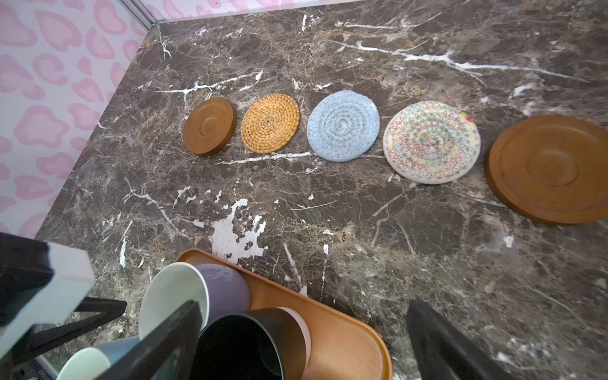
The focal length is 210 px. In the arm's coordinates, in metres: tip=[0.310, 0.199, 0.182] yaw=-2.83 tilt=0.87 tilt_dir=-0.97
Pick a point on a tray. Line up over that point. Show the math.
Tray: at (349, 355)
Spot straight below the gripper: (347, 287)
Offset right in the image: about -0.002 m
Offset up in the image: about -0.062 m
Image right, in the arm's axes = (cos(yaw), sin(yaw)) = (cos(-2.83), sin(-2.83)) = (-0.952, -0.307)
Image up, in the arm's axes = (-sin(yaw), cos(yaw)) = (0.307, -0.952)
Move = offset right * image right + offset up * image up = -0.002 * (-0.952, -0.307) + (-0.062) * (0.307, -0.952) = (-0.017, 0.060) m
Goal = tip + move = (0.310, 0.199) + (-0.017, 0.060) = (0.293, 0.259) m
Length of the move = sqrt((-0.017)^2 + 0.060^2) = 0.062 m
Lined up before the move (within 0.02 m)? 0.062 >= 0.02, so no
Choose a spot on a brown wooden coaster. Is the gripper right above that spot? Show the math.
Brown wooden coaster: at (547, 157)
Spot straight below the gripper: (347, 287)
Offset right in the image: about 0.216 m
Offset up in the image: about 0.119 m
Image right, in the arm's axes = (cos(yaw), sin(yaw)) = (cos(-2.83), sin(-2.83)) = (-0.952, -0.307)
Image up, in the arm's axes = (-sin(yaw), cos(yaw)) = (0.307, -0.952)
Move = offset right * image right + offset up * image up = 0.216 * (-0.952, -0.307) + 0.119 * (0.307, -0.952) = (-0.169, -0.180) m
Goal = tip + move = (0.310, 0.199) + (-0.169, -0.180) = (0.141, 0.019) m
Length of the move = sqrt((-0.169)^2 + (-0.180)^2) = 0.247 m
Lined up (within 0.02 m)? 0.247 >= 0.02, so no
